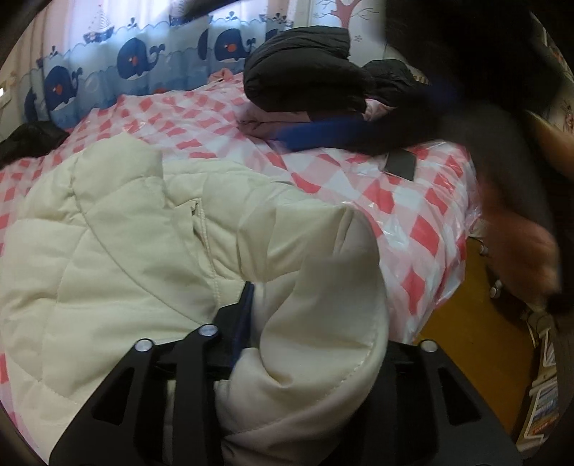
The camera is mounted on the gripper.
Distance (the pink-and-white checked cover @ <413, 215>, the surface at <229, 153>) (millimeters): 391
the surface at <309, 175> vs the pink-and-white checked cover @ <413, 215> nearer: pink-and-white checked cover @ <413, 215>
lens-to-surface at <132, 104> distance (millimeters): 600
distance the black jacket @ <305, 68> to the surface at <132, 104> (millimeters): 713
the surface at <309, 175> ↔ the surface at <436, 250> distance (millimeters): 244
